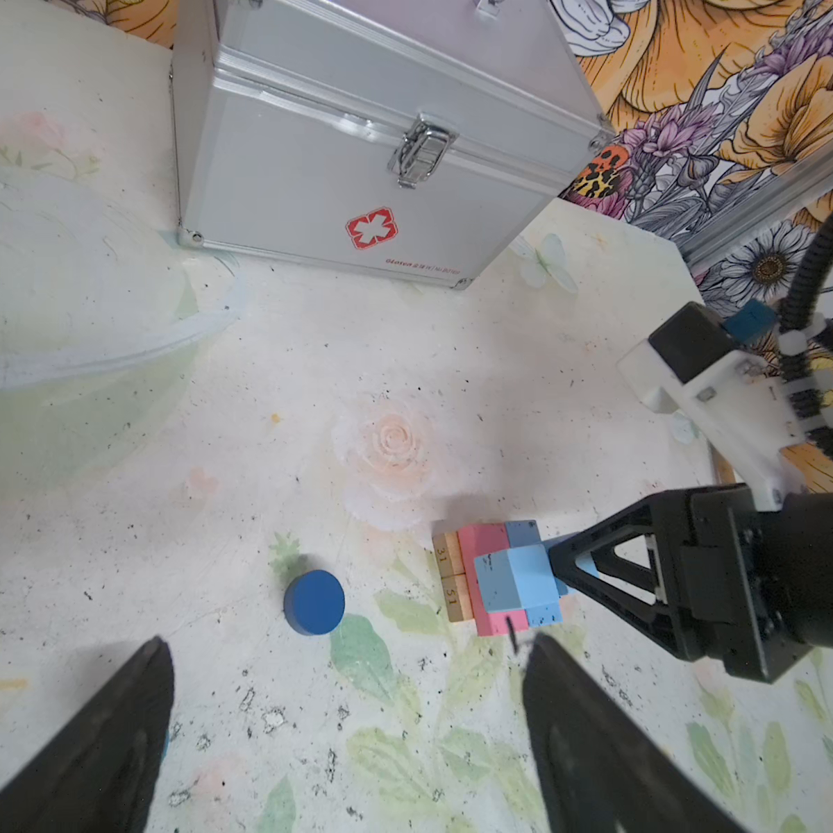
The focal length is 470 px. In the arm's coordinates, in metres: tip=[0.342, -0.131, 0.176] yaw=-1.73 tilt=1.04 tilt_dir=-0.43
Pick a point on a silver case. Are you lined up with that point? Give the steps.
Silver case: at (301, 88)
Going straight down, the gripper lands at: (202, 681)
Offset right in the picture ≈ -0.011 m (as if seen from straight overhead; perspective puts the point's pixel right of the landing spot)
Offset up in the picture ≈ 0.242 m
Picture right, in the arm's axes = (cos(yaw), sin(yaw)) = (cos(-1.73), sin(-1.73)) = (-0.159, -0.987)
Picture up, in the arm's axes = (-sin(yaw), cos(yaw)) = (0.987, -0.159)
Move = offset right · picture right + offset up · picture up = -0.011 · (-0.159, -0.987) + 0.242 · (0.987, -0.159) = (0.241, -0.028) m
New position = tip + move = (0.342, -0.131) + (0.241, -0.028) = (0.583, -0.159) m
Length of the move = √(0.241² + (-0.028)²) = 0.243 m
Lined up (within 0.02 m)? 0.243 ≥ 0.02, so no
